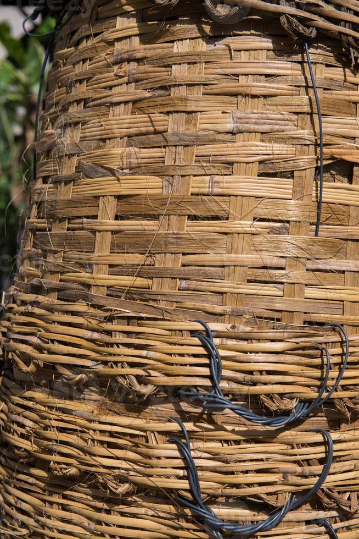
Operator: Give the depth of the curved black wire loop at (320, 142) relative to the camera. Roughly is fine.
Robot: Close to 0.58 m.
